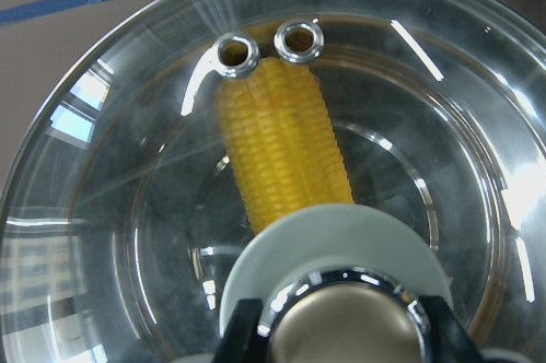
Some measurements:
For a student exercise: find the displacement, in the gripper frame, from the fingertips to the lid near column 473, row 135.
Right 6.1 centimetres, up 5.4 centimetres, forward 6.3 centimetres

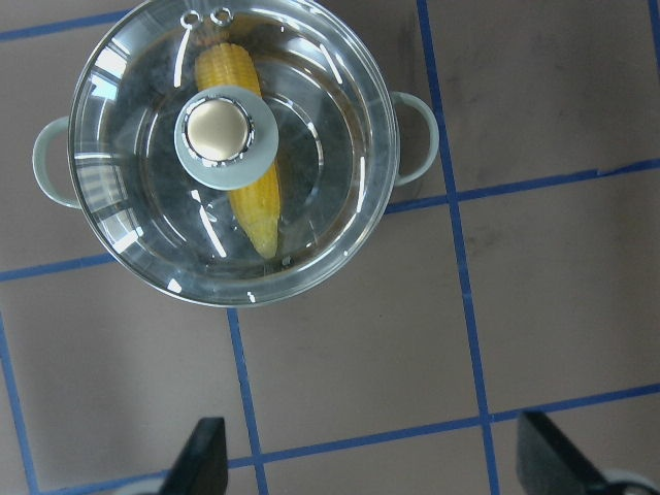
For a student exercise: find the displacement, in the gripper frame, from the fingertips to the lid near column 249, row 64.
Left 8.0 centimetres, up 18.5 centimetres, forward 24.3 centimetres

